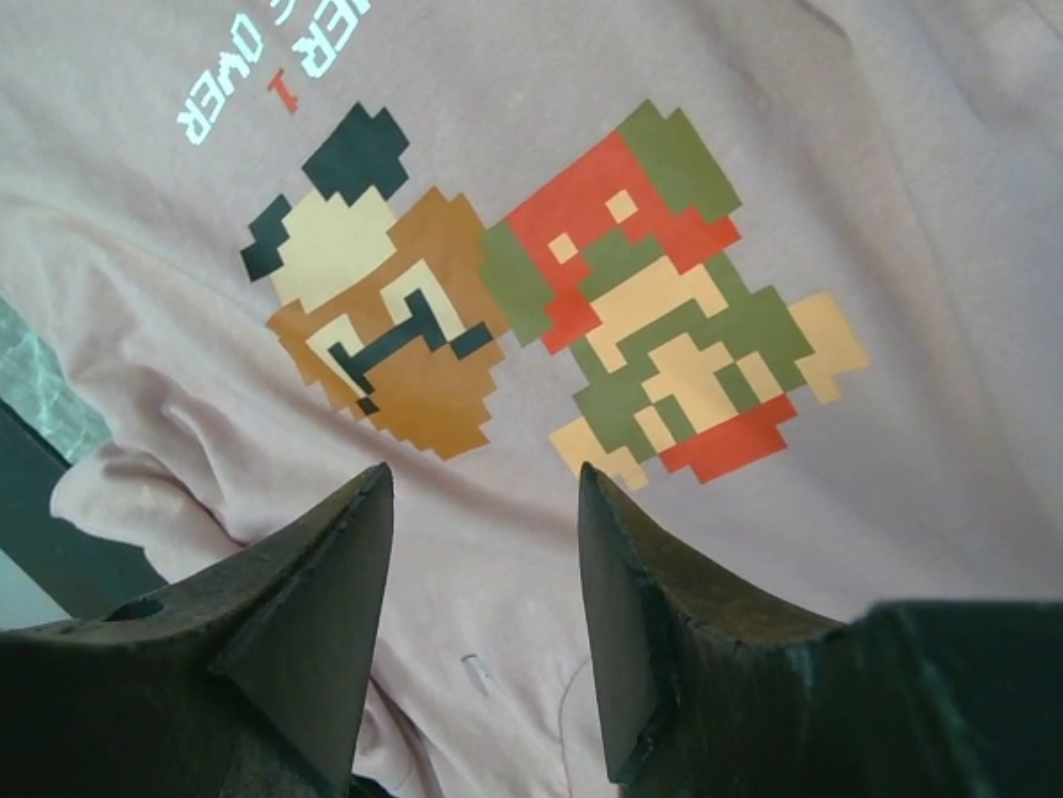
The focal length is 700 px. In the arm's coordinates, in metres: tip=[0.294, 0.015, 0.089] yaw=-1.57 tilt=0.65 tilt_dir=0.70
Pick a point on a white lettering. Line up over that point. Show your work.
White lettering: pixel (246, 40)
Spot straight below the gripper: (605, 368)
Gap right in the picture: about -0.128 m
Gap up in the picture: about 0.096 m
Picture right, in the arm's axes = (cos(yaw), sin(yaw)) = (cos(-1.57), sin(-1.57)) = (0.001, -1.000)
Picture up, in the arm's axes = (-sin(yaw), cos(yaw)) = (1.000, 0.001)
Move = gap right * picture right + gap up * picture up = -0.128 * (0.001, -1.000) + 0.096 * (1.000, 0.001) = (0.096, 0.128) m
Goal = tip + move = (0.294, 0.015) + (0.096, 0.128) = (0.390, 0.143) m
Distance to move = sqrt(0.096^2 + 0.128^2) = 0.160 m
Lined up to begin with (within 0.02 m)? 0.160 >= 0.02, so no
